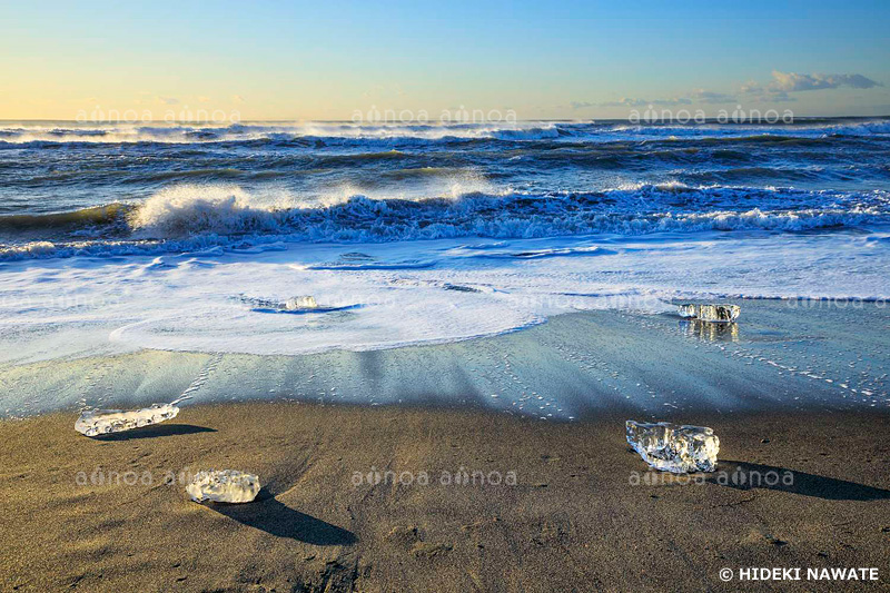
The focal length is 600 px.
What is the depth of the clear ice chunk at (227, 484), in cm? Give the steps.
Opposite edges: (185, 487), (261, 487)
Actual size ~ 29.6 cm
Size in the image = 261 - 185 = 76 px
Depth = focal length * actual size / size in the image = 600 * 29.6 / 76 = 233.7 cm
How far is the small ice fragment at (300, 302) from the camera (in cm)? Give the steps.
Opposite edges: (283, 304), (317, 302)
Actual size ~ 31.4 cm
Size in the image = sqrt((317 - 283)**2 + (304 - 302)**2) = 34 px
Depth = focal length * actual size / size in the image = 600 * 31.4 / 34 = 554.1 cm
